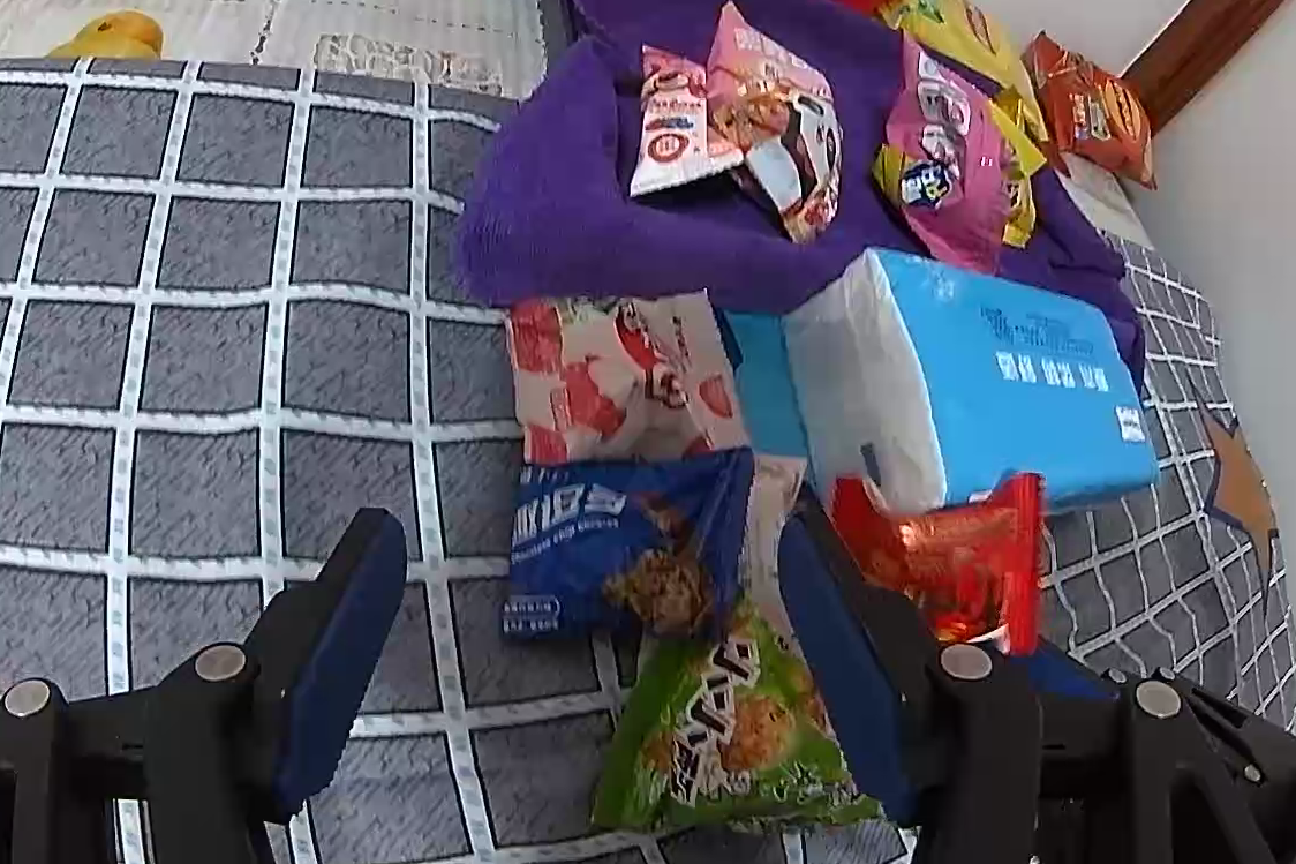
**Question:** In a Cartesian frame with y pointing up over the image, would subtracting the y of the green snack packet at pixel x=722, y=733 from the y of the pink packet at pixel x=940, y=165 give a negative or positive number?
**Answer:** positive

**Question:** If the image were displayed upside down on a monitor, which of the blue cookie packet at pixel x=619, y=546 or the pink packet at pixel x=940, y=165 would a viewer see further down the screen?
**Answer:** the pink packet

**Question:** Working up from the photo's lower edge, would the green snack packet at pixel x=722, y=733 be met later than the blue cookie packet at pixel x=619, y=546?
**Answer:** no

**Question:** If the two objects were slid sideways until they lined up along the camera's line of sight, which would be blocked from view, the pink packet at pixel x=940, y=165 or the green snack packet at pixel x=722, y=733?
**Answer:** the pink packet

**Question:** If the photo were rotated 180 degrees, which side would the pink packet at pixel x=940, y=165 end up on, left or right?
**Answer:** left

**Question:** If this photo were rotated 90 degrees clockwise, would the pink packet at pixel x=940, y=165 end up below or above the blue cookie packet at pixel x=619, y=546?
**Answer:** below

